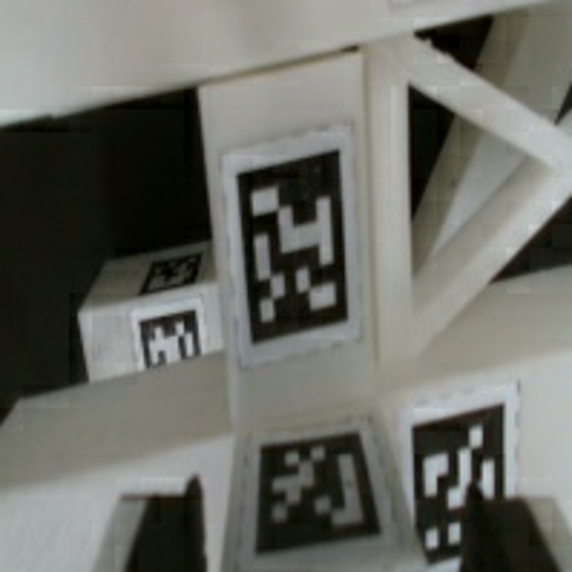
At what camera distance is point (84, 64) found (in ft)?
0.273

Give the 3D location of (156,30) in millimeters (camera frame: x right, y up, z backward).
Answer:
(-23, 26, -83)

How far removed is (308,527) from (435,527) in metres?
0.039

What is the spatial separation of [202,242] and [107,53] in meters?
0.104

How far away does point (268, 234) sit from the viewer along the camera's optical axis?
8.9 centimetres

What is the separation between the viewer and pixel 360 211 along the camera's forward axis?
0.290 ft

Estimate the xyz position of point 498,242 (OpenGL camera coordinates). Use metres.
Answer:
(0.047, 0.005, -0.099)

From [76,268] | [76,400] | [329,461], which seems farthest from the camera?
[76,268]

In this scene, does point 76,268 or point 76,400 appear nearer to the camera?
point 76,400

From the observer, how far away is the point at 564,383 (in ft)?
0.313

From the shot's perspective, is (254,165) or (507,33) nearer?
(254,165)

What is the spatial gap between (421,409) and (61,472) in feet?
0.244

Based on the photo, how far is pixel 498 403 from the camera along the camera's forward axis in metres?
0.094

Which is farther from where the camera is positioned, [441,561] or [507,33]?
[507,33]

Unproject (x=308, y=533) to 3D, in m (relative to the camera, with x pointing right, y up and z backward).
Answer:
(0.004, -0.022, -0.072)

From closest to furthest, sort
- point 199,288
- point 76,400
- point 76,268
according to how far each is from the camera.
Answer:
point 76,400 < point 199,288 < point 76,268

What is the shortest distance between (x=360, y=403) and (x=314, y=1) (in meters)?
0.045

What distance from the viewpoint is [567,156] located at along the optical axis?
3.81 inches

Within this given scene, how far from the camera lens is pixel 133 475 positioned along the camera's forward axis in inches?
3.69

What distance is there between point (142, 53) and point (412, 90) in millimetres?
124

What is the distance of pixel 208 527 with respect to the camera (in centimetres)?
9.6

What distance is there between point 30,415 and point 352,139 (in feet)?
0.275

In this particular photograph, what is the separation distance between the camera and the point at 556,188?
0.097 meters
